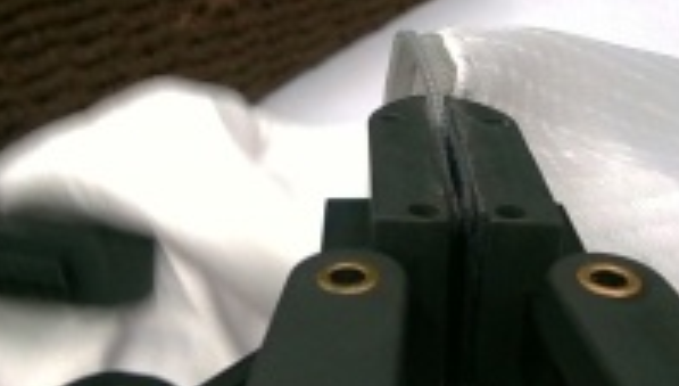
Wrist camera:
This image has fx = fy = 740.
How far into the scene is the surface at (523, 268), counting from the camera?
80 mm

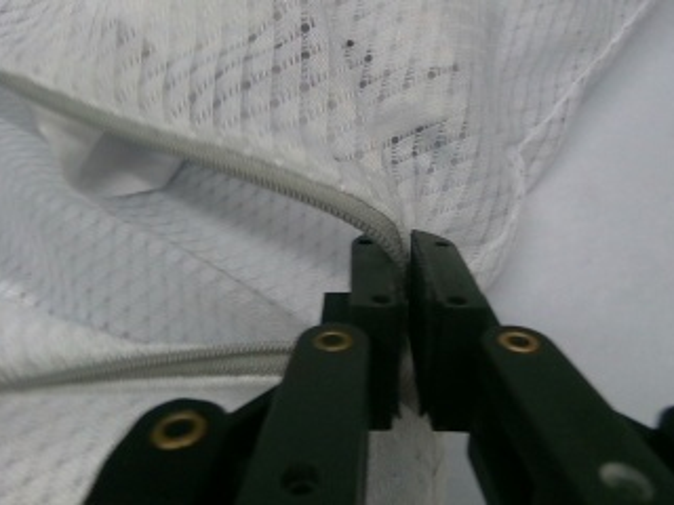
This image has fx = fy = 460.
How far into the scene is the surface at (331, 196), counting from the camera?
100 mm

